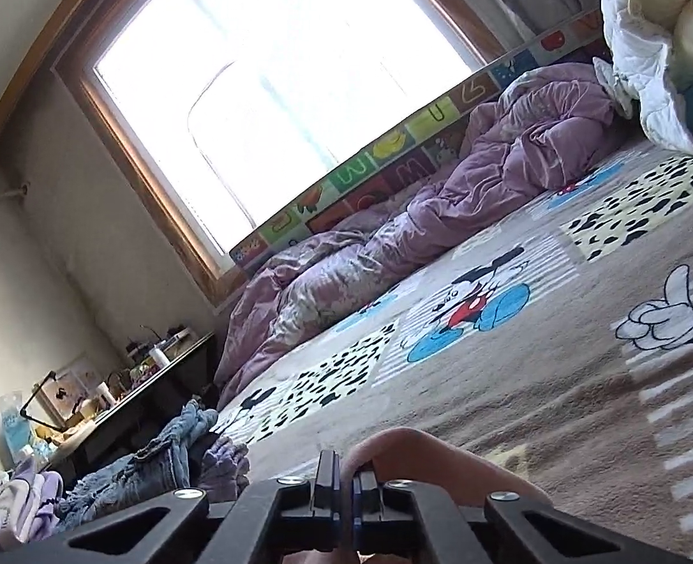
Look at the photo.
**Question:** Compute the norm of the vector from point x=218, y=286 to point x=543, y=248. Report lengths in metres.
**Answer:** 1.575

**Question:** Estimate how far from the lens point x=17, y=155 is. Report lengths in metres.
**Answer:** 2.173

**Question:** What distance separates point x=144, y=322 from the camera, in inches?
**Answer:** 85.7

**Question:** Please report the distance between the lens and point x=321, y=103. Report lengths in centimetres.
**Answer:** 175.3

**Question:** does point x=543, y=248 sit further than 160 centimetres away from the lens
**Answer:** no

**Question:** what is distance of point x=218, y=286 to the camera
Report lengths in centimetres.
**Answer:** 199.9

